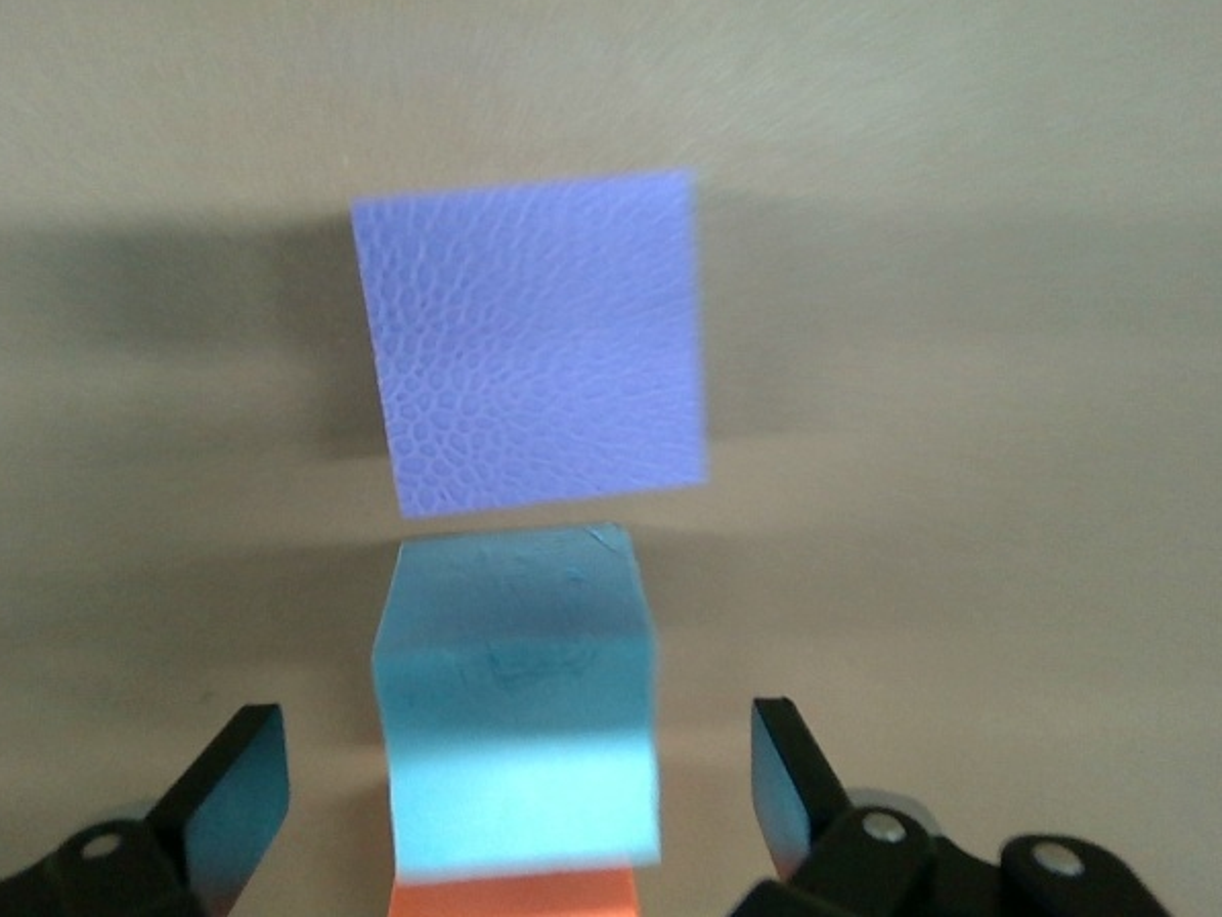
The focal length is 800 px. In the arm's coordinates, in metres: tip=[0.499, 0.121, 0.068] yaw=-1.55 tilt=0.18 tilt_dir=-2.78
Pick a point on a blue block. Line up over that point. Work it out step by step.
Blue block: pixel (518, 715)
Going straight down, the gripper lands at: (520, 717)
Offset right in the picture ~ 0.000 m
Offset up in the picture ~ 0.007 m
Picture right, in the arm's axes = (cos(yaw), sin(yaw)) = (cos(-1.55), sin(-1.55)) = (0.021, -1.000)
Picture up, in the arm's axes = (-sin(yaw), cos(yaw)) = (1.000, 0.021)
Move = offset right * picture right + offset up * picture up = 0.000 * (0.021, -1.000) + 0.007 * (1.000, 0.021) = (0.007, 0.000) m
New position = tip + move = (0.499, 0.121) + (0.007, 0.000) = (0.506, 0.121) m
Length of the move = sqrt(0.007**2 + 0.000**2) = 0.007 m
Lined up before the move (within 0.02 m)? 0.007 < 0.02, so yes
